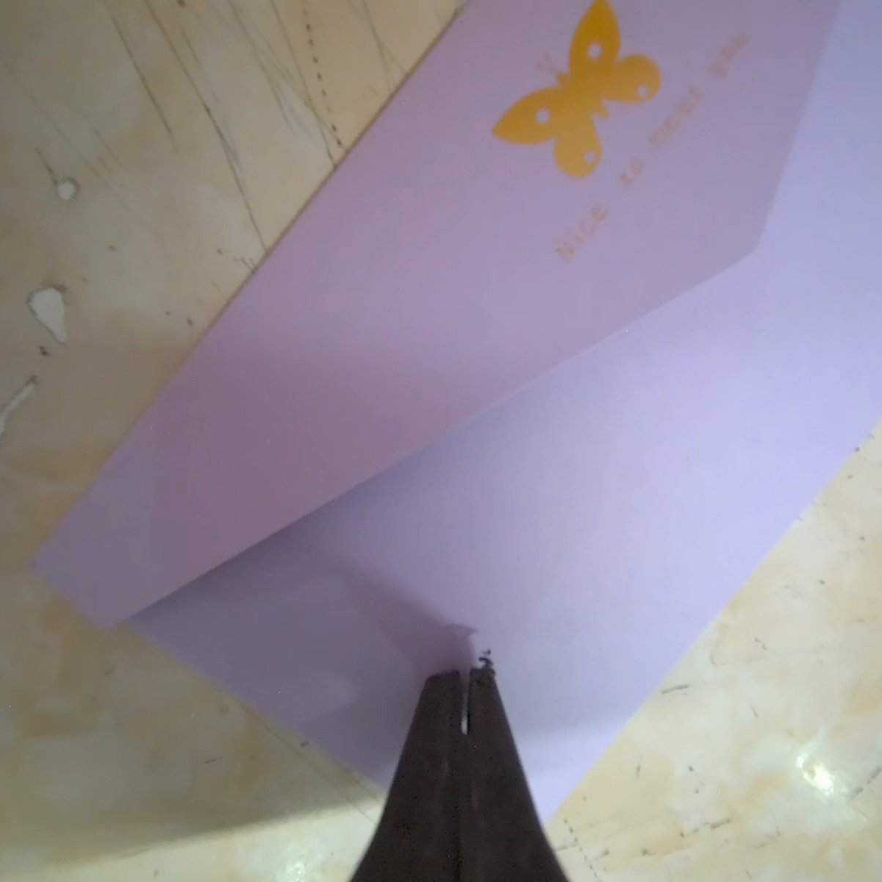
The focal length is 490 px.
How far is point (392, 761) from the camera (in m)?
0.097
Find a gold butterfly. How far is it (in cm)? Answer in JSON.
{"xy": [556, 115], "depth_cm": 8.0}
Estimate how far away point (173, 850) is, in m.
0.093
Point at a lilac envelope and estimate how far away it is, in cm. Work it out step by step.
Pixel: (575, 525)
Endpoints: (383, 113), (827, 481)
Apparent size = √((827 − 383)² + (481 − 113)²) = 577 px
Actual size ≈ 10.8 cm
Distance from the camera = focal length × actual size / apparent size = 490 × 10.8 / 577 = 9.2 cm
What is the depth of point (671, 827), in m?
0.113
